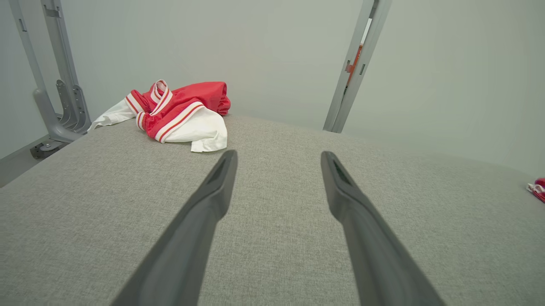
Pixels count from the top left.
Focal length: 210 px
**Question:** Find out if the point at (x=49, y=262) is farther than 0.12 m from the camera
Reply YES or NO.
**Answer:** YES

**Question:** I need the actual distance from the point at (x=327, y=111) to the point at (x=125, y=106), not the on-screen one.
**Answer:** 0.615 m

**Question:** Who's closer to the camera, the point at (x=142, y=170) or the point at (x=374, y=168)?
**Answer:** the point at (x=142, y=170)

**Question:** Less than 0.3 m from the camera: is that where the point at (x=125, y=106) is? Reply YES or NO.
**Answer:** NO

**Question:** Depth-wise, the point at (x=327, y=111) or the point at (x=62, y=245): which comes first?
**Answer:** the point at (x=62, y=245)

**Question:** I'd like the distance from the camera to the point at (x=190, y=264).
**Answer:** 0.061 m

